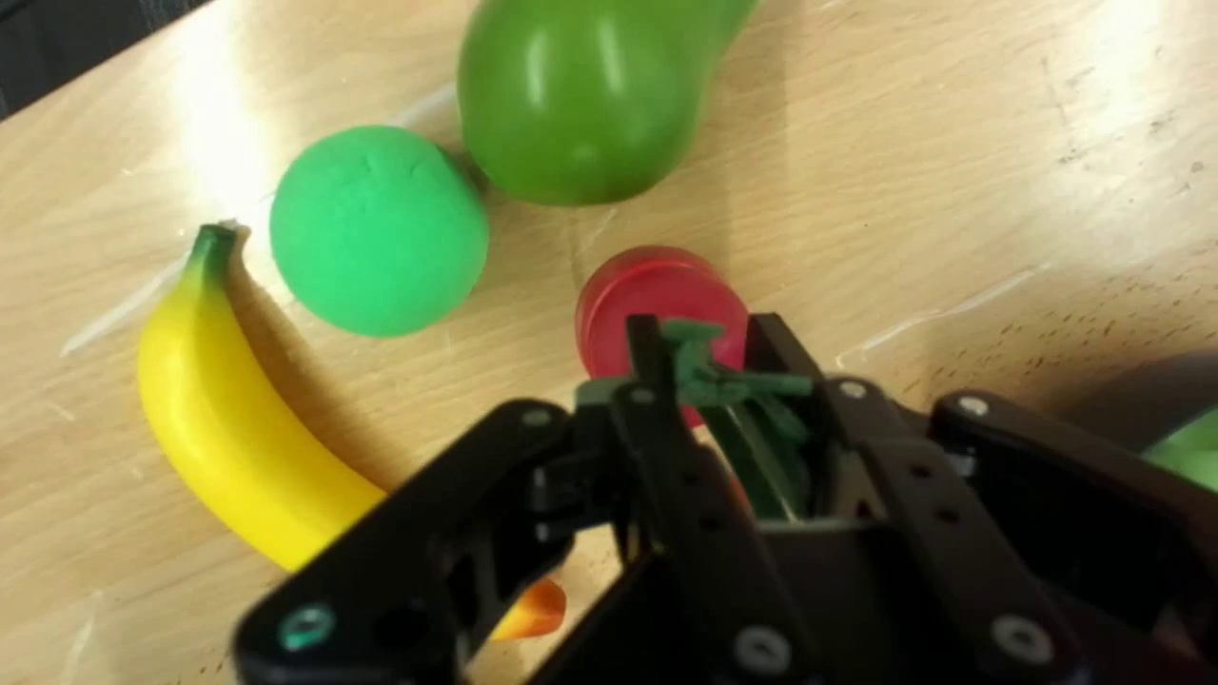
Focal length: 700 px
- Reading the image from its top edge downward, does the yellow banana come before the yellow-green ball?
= no
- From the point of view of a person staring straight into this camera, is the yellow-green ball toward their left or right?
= right
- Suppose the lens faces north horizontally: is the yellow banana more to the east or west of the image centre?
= west
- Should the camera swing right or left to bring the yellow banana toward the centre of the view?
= left
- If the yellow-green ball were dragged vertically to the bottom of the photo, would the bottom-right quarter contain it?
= no
